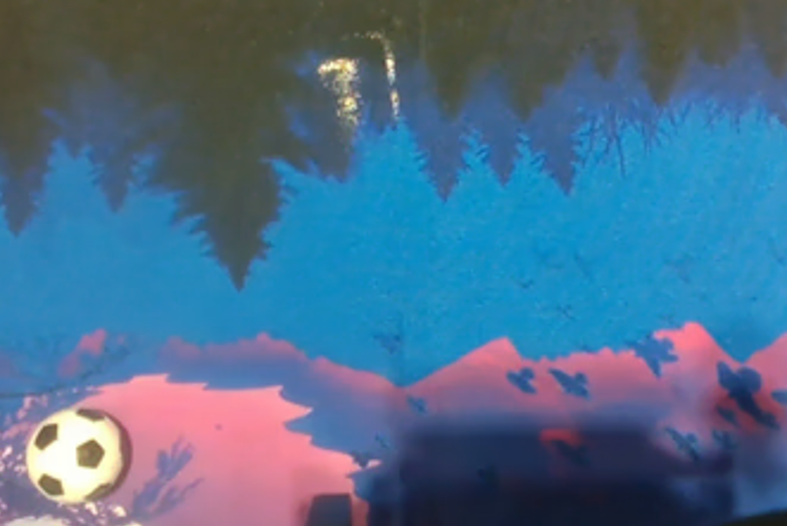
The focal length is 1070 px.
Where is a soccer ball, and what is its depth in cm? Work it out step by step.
Pixel: (77, 446)
Edges: (27, 456), (129, 456)
Apparent span = 129 - 27 = 102 px
True span ≈ 3.7 cm
Depth = focal length · true span / apparent span = 1070 · 3.7 / 102 = 38.8 cm
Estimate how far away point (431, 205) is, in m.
0.425
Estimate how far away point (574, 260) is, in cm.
42.6
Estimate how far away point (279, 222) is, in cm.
42.6
